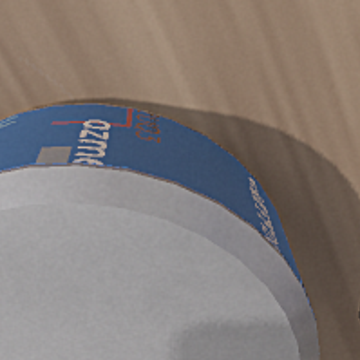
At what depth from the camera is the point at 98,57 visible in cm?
11.0

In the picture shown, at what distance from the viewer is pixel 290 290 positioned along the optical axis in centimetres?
9.6

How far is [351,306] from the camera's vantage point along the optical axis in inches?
5.50

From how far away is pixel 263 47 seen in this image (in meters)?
0.111

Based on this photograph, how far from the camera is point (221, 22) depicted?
108 mm
